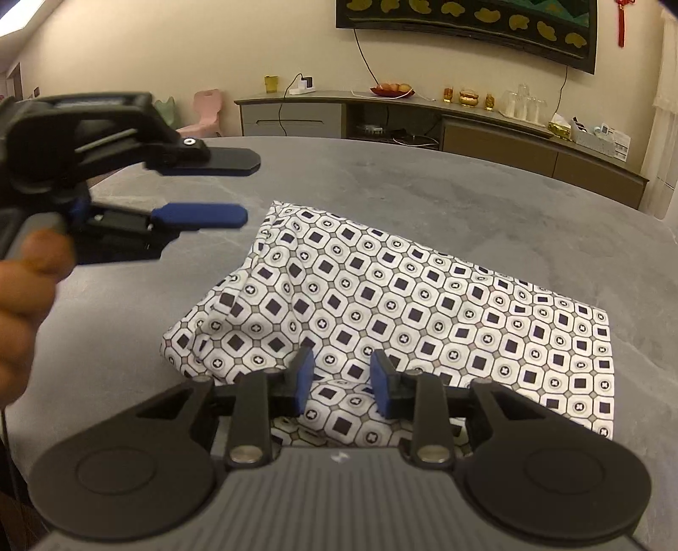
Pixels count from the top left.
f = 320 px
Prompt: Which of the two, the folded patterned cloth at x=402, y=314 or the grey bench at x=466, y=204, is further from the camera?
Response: The more distant is the grey bench.

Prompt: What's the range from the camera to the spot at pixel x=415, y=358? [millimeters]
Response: The camera is 153 millimeters from the spot at pixel x=415, y=358.

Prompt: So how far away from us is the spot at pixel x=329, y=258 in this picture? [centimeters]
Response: Maybe 18.0 centimeters.

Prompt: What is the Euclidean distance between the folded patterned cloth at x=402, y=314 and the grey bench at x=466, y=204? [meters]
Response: Roughly 0.261 meters in a straight line.

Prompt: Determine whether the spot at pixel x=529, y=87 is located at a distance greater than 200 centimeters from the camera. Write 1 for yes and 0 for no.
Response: 0

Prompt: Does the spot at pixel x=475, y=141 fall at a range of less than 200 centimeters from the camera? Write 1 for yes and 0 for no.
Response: 1

